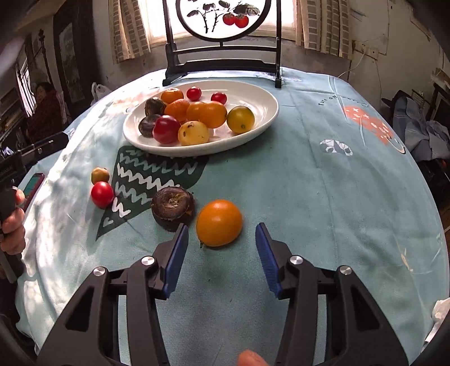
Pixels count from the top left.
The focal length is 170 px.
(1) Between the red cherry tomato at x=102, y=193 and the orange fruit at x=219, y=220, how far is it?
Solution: I get 14.1 cm.
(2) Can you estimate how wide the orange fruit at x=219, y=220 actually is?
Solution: Probably around 3.7 cm.
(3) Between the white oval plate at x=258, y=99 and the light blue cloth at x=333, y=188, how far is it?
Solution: 21.0 cm
